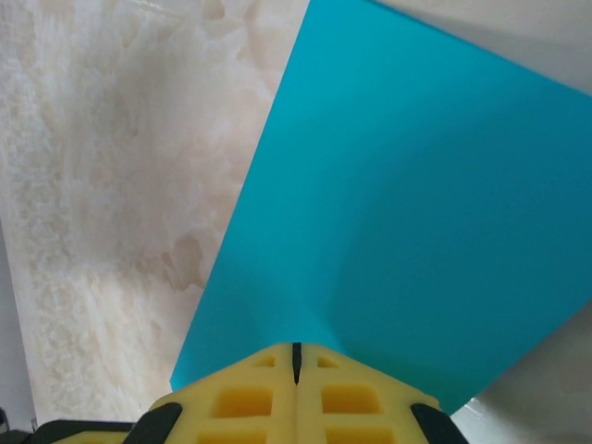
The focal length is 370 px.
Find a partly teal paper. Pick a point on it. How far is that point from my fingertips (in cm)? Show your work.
Where the fingertips would meet: at (298, 363), depth ~ 9.3 cm
Partly teal paper: at (410, 233), depth ~ 9.4 cm
Ahead = object depth - fingertip depth = 9.4 - 9.3 = 0.1 cm
Right of the fingertips ~ 2.9 cm
Down from the fingertips ~ -3.3 cm
Distance = sqrt(ahead**2 + right**2 + down**2) = sqrt(0.1**2 + 2.9**2 + (-3.3)**2) = 4.4 cm
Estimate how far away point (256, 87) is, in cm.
12.5
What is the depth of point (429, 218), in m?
0.090
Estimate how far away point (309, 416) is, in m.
0.060
